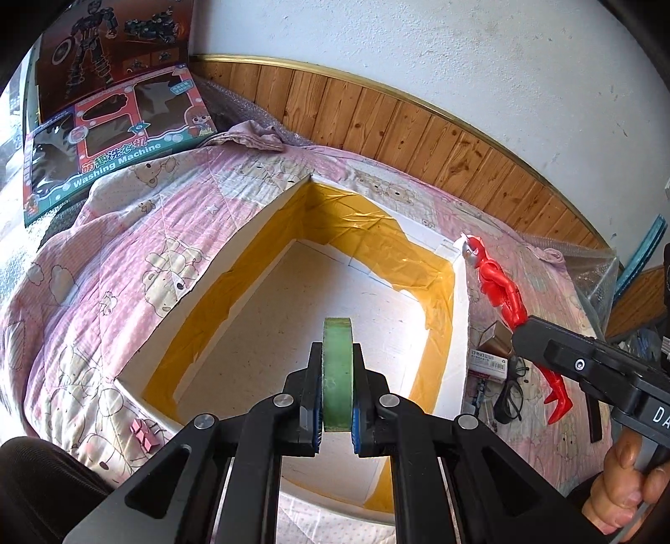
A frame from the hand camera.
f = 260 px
1. Out of point (x=378, y=491) and point (x=295, y=188), which one is the farther away?
point (x=295, y=188)
2. How far away does point (x=442, y=154) sit from the point where this was shot, in inches?
22.2
3. What's farther from the viewpoint: point (x=251, y=211) or point (x=295, y=90)?
point (x=295, y=90)
